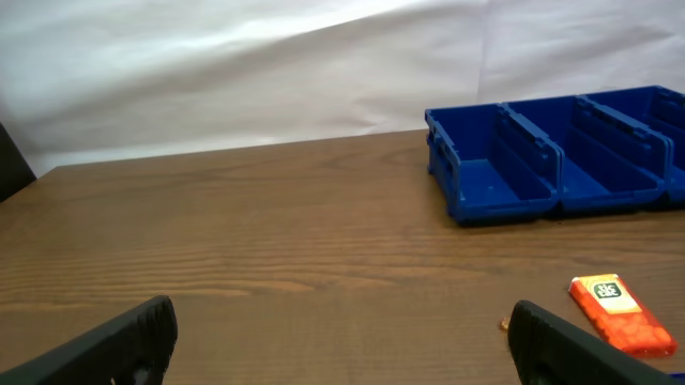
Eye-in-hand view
Q: how much to nudge the hand left or right for the blue three-compartment plastic tray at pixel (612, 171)
A: Right by 28.9 cm.
Q: In the direction the gripper is pointing, how far off is the blue three-compartment plastic tray?
A: 30.1 cm.
